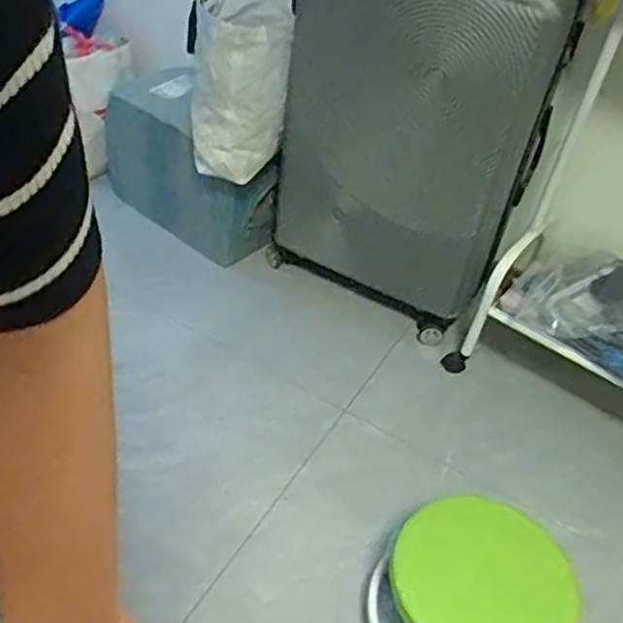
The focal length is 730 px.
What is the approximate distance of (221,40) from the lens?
1.41 m

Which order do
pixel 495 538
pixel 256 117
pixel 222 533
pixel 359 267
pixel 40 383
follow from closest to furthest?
pixel 40 383 → pixel 495 538 → pixel 222 533 → pixel 256 117 → pixel 359 267

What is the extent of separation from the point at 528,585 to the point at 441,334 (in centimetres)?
69.1

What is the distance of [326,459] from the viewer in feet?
4.59

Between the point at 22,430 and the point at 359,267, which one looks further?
the point at 359,267

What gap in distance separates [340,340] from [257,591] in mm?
620

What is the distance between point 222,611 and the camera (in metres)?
1.10

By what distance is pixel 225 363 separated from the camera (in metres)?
1.65

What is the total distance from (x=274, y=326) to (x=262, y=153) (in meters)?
0.39

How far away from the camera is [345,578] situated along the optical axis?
115.2 cm

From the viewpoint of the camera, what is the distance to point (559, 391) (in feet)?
5.08

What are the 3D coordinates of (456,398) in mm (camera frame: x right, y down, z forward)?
(298, 179, 1505)

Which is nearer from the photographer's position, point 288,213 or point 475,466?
point 475,466

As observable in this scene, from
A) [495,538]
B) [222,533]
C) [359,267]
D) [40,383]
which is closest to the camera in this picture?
[40,383]

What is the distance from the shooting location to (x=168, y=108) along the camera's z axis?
1.80m

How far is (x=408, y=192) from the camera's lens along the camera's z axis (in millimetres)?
1505

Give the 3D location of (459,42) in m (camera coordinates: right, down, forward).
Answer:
(0.266, -0.484, 1.311)

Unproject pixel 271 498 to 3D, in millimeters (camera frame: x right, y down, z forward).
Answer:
(-74, 344, 1331)

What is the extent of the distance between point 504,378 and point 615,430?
0.815 feet

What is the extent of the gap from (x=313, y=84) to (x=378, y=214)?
29.9 centimetres

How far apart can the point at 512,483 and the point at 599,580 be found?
0.21 meters

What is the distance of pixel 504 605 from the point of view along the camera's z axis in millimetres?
955

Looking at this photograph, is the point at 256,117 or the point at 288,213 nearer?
the point at 256,117
